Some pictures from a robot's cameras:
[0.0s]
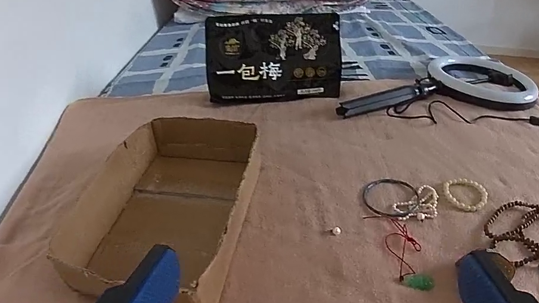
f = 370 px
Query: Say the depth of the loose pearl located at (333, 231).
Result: Its depth is about 39.3cm.
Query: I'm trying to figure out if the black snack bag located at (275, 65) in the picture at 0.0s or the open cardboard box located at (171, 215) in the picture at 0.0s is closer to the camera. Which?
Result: The open cardboard box, by the look of it.
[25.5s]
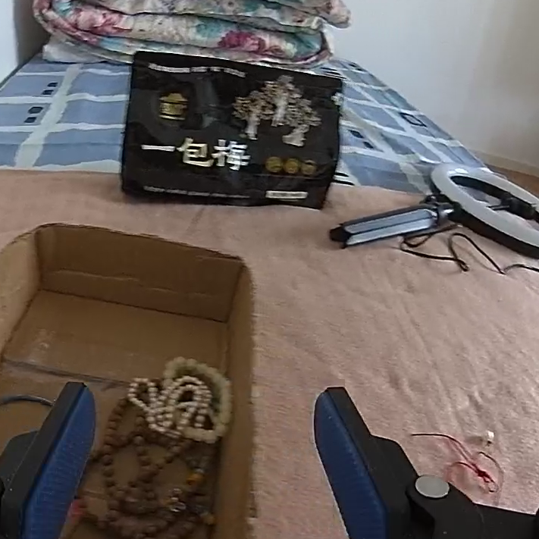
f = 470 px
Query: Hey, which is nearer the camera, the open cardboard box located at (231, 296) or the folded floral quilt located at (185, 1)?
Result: The open cardboard box.
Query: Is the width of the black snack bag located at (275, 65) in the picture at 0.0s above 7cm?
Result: Yep.
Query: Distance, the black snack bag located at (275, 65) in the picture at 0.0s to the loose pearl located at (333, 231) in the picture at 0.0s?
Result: Just about 33.6cm.
